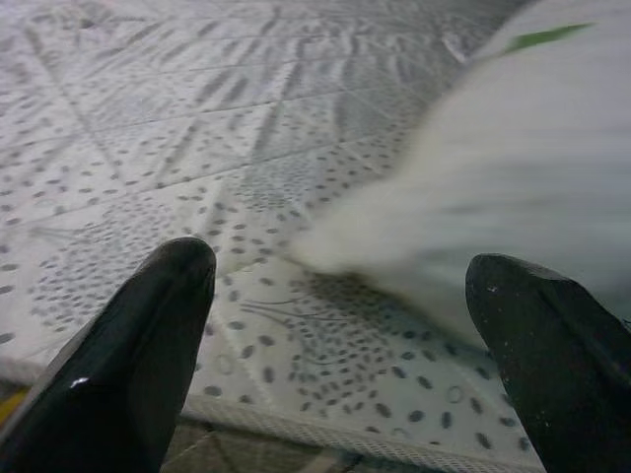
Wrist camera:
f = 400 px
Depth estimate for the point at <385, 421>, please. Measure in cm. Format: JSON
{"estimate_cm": 20.2}
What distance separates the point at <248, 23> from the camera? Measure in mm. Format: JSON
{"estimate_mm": 646}
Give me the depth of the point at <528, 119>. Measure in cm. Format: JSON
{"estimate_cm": 19.6}
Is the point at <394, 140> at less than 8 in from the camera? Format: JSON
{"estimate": false}
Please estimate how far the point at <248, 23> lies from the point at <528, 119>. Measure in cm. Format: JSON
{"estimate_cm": 57.2}
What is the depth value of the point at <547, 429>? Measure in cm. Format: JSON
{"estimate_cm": 7.1}
